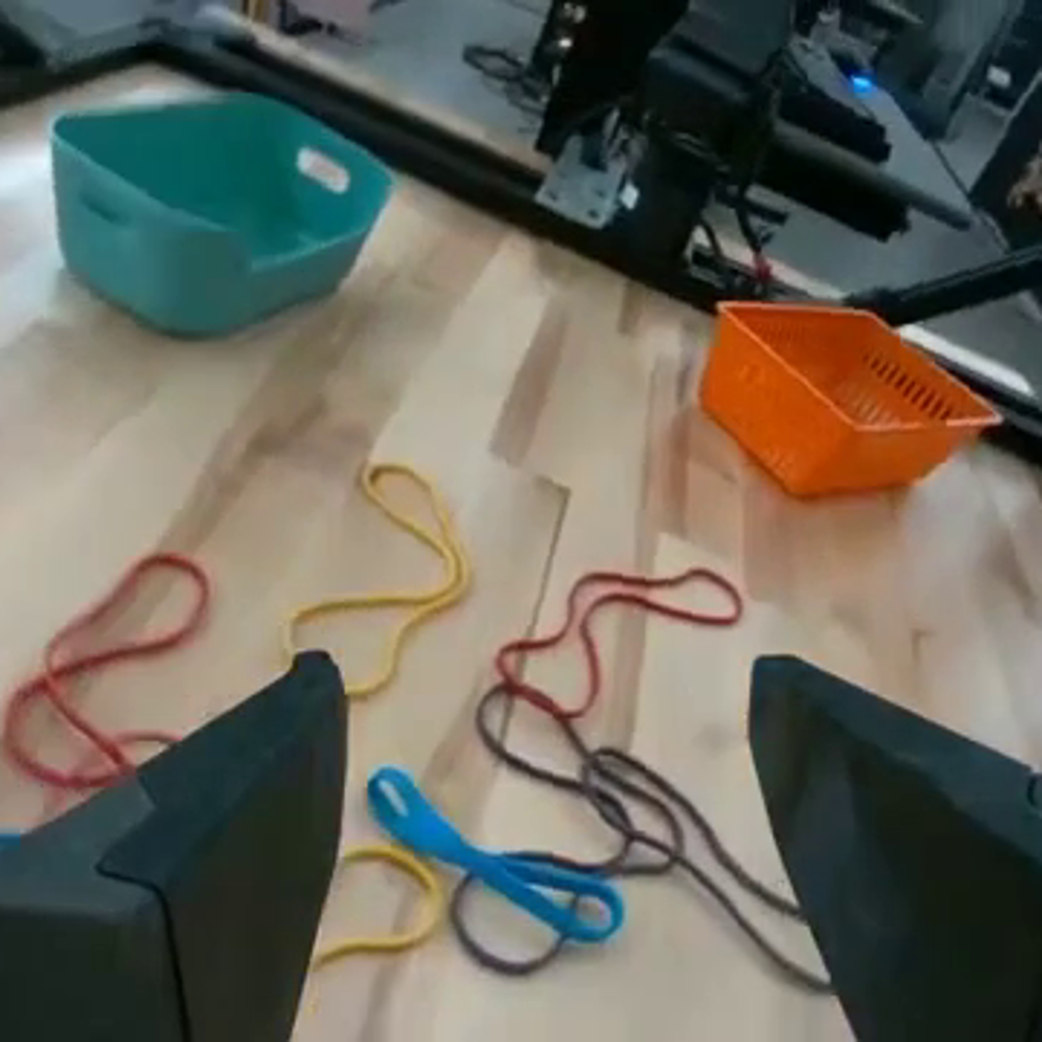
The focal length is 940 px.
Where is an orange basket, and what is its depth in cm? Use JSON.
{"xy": [780, 400], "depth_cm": 49.1}
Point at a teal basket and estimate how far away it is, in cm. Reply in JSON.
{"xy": [270, 206], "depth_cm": 51.2}
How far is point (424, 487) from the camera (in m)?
0.392
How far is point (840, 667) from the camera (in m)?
0.402
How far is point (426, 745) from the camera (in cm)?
29.5
